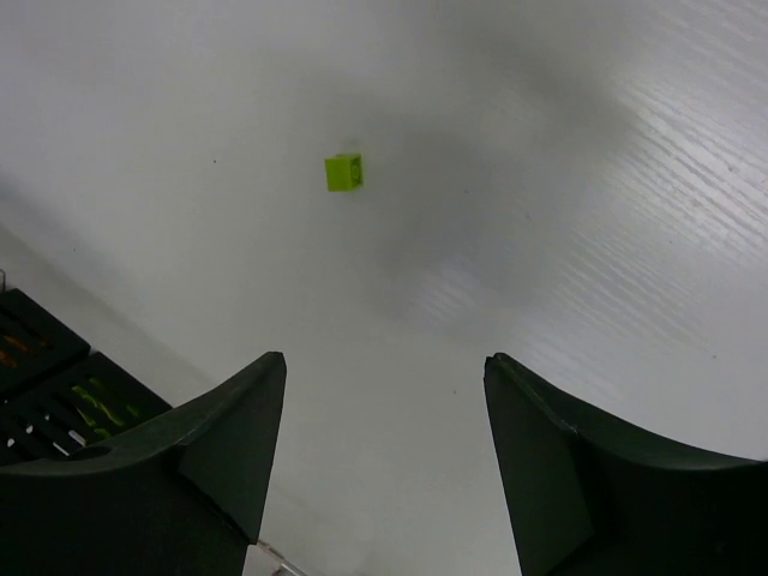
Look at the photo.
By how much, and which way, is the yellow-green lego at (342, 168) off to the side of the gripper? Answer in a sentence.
Lining my fingers up with the yellow-green lego at (342, 168) takes a sideways move of 20 mm to the left.

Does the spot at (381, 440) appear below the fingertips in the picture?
Yep.

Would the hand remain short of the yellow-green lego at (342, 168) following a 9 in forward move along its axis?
Nope.

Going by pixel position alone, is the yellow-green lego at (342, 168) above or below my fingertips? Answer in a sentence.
In the image, the yellow-green lego at (342, 168) is above the fingertips.

